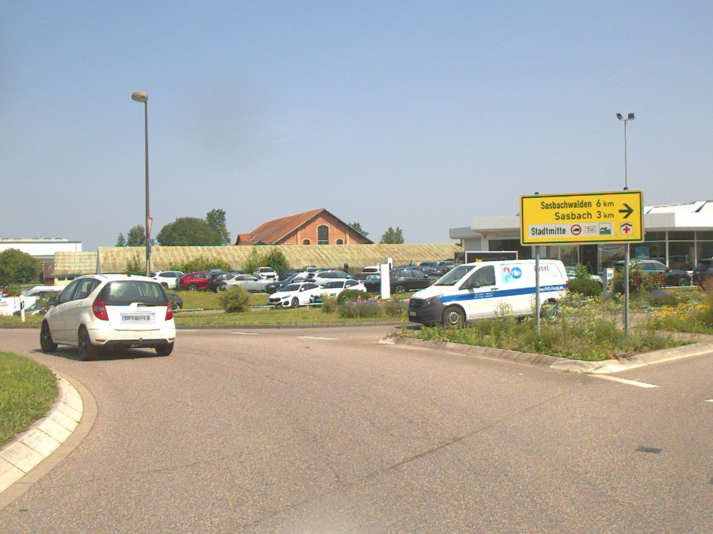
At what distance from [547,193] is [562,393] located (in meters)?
6.43

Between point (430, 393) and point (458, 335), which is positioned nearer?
point (430, 393)

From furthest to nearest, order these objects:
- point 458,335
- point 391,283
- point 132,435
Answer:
point 391,283 → point 458,335 → point 132,435

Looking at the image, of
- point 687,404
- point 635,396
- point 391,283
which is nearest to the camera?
point 687,404

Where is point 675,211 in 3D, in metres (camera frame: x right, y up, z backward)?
(23.41, 3.90, -54.70)

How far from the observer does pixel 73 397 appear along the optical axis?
8.56 meters

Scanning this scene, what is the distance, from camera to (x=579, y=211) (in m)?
15.2

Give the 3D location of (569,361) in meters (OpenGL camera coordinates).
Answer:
(3.59, -1.51, -12.54)

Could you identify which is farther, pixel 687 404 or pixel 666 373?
pixel 666 373

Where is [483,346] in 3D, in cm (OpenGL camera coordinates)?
(255, -151, -1493)

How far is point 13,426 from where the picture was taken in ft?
21.3

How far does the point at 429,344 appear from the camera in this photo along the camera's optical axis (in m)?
16.2

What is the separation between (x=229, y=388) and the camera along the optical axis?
392 inches

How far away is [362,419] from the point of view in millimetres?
8019

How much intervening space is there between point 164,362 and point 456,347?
19.5 ft

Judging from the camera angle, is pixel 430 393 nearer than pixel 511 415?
No

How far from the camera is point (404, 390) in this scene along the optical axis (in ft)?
32.4

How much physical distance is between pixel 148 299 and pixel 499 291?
37.0ft

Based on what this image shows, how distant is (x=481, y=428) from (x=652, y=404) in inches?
101

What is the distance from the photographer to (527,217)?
15418mm

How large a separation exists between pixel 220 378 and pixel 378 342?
673 cm

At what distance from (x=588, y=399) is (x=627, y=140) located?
115 ft

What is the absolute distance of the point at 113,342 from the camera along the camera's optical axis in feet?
44.3
